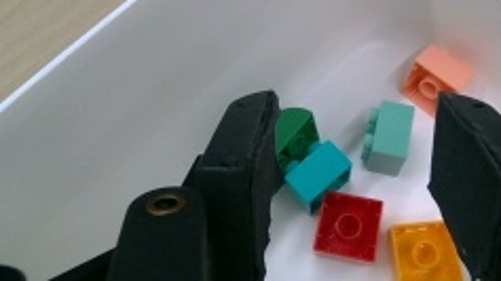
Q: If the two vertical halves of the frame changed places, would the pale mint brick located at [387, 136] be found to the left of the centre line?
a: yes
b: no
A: a
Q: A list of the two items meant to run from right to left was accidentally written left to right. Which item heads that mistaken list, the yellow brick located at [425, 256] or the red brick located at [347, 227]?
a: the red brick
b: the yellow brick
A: a
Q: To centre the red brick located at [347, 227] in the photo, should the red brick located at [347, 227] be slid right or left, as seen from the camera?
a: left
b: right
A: a
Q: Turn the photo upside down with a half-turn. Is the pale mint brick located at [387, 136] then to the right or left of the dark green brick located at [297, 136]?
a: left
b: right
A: a
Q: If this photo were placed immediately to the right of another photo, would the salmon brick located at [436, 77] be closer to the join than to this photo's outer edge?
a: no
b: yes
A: a
